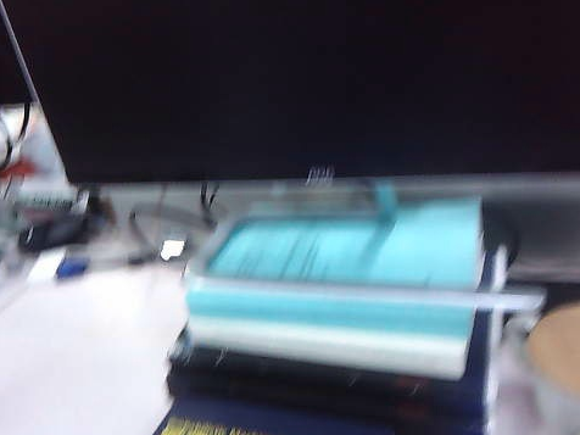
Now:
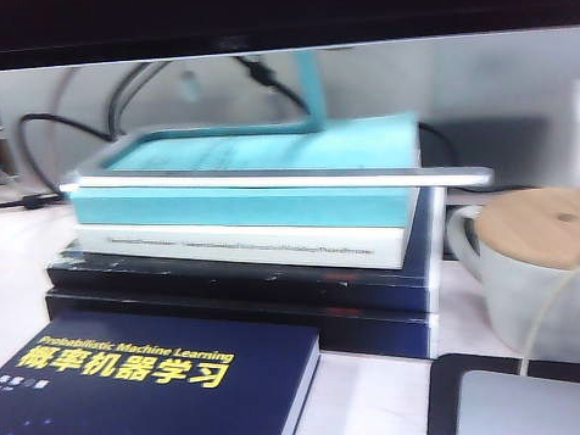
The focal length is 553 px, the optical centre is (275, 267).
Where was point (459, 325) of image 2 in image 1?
[513, 420]
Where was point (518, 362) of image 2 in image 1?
out of view
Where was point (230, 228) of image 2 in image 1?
[317, 332]
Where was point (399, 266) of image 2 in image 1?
[460, 378]
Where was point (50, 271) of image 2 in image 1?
[168, 361]
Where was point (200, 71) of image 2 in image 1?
hidden
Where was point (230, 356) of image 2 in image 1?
out of view
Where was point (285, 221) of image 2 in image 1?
[363, 330]
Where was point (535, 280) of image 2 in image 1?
[578, 408]
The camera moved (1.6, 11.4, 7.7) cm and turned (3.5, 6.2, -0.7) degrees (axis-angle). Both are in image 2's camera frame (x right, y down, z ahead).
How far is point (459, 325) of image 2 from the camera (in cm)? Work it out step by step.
Same point in image 1: (513, 420)
Lens distortion: small
Without the rotation = (513, 420) rotated by (-3.5, -6.2, 0.7) degrees = (447, 453)
Disparity in y = 453 - 325 = 128 px
Pixels from centre = 453 - 267 = 186 px
Depth = (focal length · move down - pixels from centre · move ahead) / disparity = (553 · 11.4 - 186 · 7.7) / 128 = (6304.2 - 1432.2) / 128 = 4872 / 128 = 38.1 cm
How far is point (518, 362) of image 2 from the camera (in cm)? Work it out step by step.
Same point in image 1: out of view, so can't triangulate
Depth by eye ≈ 34.3 cm
